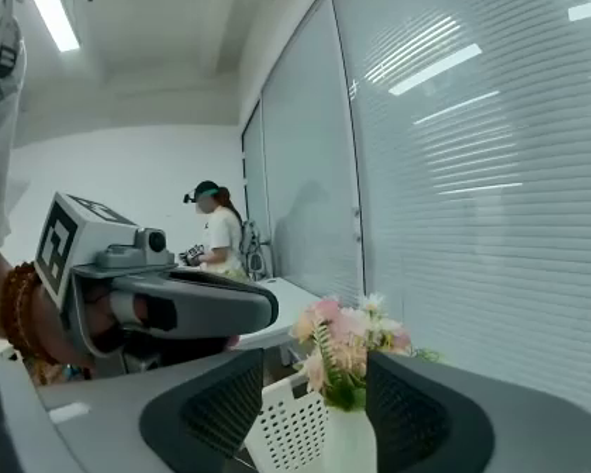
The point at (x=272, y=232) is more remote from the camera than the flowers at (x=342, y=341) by 157.8 cm.
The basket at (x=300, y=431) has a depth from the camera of 25.3 cm.
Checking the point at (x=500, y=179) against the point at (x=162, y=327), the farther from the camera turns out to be the point at (x=500, y=179).
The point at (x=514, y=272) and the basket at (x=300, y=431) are 52.5 cm apart.
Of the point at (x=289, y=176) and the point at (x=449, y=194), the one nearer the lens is the point at (x=449, y=194).
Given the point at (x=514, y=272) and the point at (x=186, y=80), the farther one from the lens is the point at (x=186, y=80).
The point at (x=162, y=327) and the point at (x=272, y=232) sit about 166.5 cm from each other.
